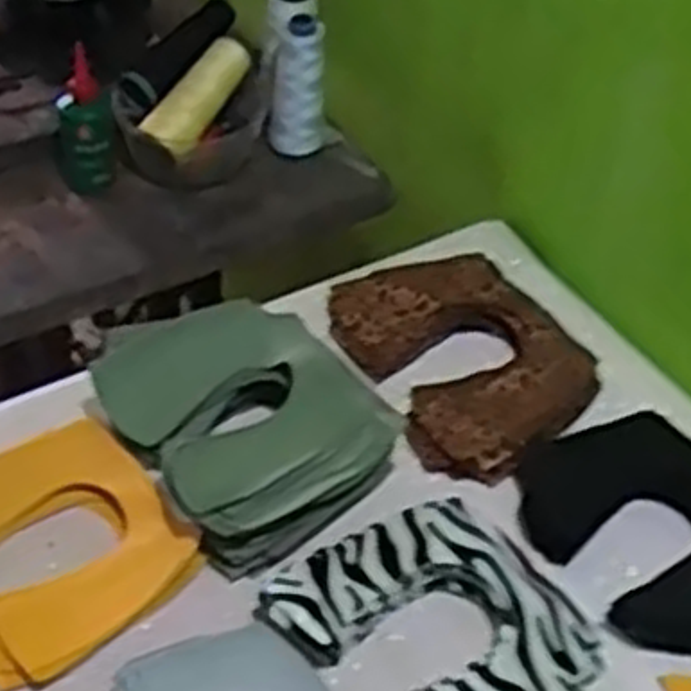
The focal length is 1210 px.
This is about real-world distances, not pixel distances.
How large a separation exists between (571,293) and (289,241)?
0.217m

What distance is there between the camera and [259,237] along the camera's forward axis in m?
0.933

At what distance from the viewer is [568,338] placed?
2.710 ft

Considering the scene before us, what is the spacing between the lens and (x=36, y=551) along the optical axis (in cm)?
70.1

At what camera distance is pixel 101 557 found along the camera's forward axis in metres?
0.695

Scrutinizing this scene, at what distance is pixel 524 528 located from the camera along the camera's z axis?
2.423ft

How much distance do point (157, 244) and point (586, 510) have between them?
0.370 meters

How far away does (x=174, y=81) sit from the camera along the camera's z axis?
94.9 centimetres

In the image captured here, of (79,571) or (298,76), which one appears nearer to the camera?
(79,571)

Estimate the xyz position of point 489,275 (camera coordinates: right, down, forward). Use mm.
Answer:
(98, -48, 857)

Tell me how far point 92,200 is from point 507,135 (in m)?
0.322

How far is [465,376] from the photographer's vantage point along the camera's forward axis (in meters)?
0.827

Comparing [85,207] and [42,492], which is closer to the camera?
[42,492]

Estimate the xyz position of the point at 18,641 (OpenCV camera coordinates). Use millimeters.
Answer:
(-179, 163, 641)

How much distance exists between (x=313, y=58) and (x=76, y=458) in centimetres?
37.9

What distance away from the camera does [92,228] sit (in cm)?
93.6

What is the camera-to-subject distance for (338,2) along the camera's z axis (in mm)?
1055

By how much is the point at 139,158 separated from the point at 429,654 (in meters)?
0.474

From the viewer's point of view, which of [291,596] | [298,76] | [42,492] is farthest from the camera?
[298,76]

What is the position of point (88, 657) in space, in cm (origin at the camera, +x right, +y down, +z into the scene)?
(-14.1, 17.2, 64.6)

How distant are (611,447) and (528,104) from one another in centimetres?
27.4

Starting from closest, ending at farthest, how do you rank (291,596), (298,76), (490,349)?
1. (291,596)
2. (490,349)
3. (298,76)

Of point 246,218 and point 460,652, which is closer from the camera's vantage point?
point 460,652
